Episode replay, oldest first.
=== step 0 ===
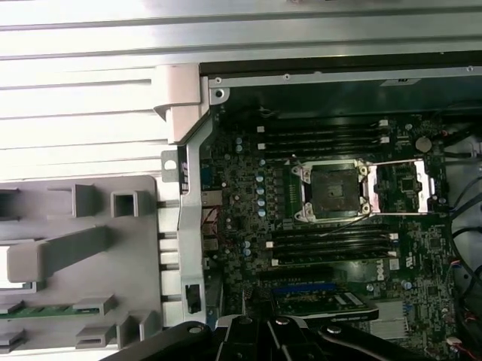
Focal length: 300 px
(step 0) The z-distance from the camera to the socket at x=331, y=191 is 36.2 centimetres.
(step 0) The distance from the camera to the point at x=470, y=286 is 36.1 centimetres.
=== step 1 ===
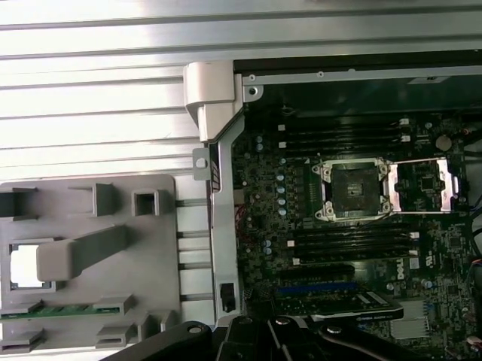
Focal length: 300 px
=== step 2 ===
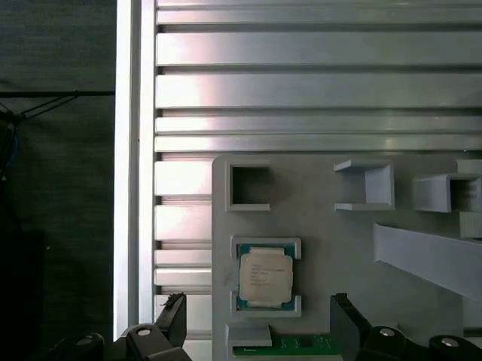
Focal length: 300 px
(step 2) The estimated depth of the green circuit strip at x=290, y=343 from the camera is 24.1 centimetres.
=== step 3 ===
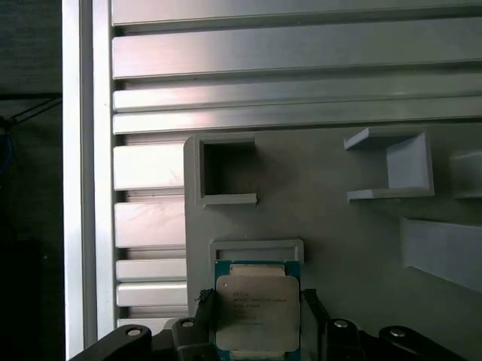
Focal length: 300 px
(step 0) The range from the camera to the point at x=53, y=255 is 25.1 centimetres.
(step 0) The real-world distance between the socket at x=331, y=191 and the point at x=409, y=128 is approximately 12.6 centimetres.
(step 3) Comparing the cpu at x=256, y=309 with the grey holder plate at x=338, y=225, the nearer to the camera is the cpu.
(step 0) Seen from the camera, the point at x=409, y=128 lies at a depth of 36.8 centimetres.
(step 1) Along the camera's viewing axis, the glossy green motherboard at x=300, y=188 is 35.4 centimetres out.
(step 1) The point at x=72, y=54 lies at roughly 38.2 centimetres from the camera.
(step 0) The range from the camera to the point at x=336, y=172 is 36.2 centimetres.
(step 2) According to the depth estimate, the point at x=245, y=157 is 26.5 centimetres from the camera.
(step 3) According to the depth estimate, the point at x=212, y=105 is 21.0 centimetres from the camera.
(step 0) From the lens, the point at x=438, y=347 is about 36.4 centimetres away.
